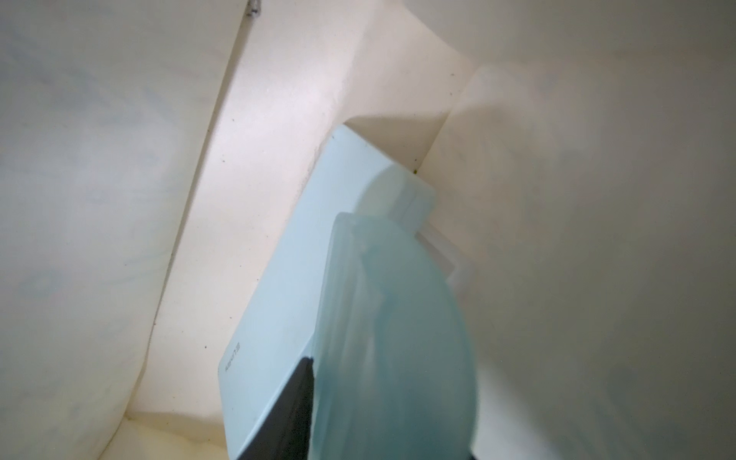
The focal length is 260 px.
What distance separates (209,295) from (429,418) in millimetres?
198

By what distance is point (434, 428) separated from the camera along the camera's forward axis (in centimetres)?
6.5

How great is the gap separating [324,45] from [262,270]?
14.5cm

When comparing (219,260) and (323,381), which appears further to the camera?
(219,260)

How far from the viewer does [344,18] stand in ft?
0.436

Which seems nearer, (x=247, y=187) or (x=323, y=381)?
(x=323, y=381)

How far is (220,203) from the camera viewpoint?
181mm

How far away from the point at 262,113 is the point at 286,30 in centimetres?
4.3

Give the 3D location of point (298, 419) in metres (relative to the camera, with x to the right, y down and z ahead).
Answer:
(-0.015, 0.047, 0.067)

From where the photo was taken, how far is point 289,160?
0.549ft

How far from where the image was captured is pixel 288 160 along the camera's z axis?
0.167 meters

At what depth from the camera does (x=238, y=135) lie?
0.161m

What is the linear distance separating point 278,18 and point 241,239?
0.132m

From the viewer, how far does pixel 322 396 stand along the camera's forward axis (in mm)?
103

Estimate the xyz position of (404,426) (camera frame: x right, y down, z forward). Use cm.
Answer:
(1.6, 6.3, 8.7)

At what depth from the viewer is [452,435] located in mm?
68
